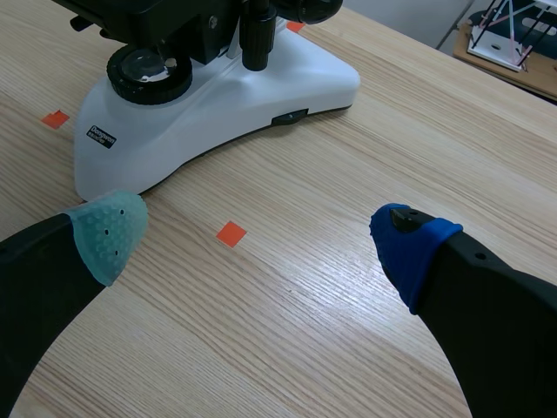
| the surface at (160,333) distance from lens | 252 millimetres |
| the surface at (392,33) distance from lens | 486 millimetres |
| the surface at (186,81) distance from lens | 266 millimetres |
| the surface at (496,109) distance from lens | 431 millimetres |
